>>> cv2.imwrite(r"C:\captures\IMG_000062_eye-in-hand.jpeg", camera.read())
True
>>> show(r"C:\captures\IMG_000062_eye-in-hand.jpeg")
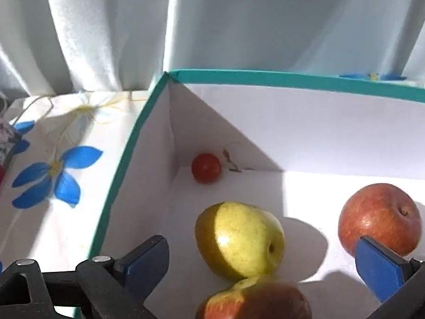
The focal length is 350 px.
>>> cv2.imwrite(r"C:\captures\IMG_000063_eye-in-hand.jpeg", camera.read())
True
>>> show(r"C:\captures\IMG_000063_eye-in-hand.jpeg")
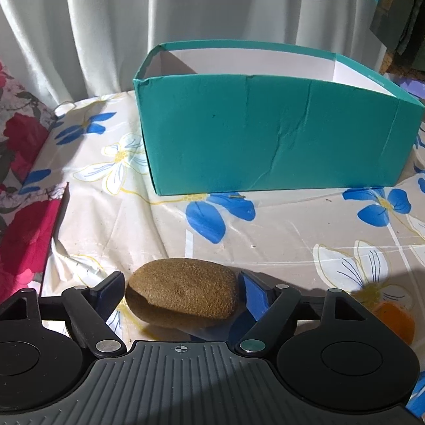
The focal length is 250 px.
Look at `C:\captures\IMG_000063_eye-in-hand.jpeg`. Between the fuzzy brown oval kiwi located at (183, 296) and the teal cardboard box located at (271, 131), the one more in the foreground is the fuzzy brown oval kiwi.
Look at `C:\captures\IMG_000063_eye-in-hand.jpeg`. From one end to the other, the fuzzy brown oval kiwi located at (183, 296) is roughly 6.1 centimetres.
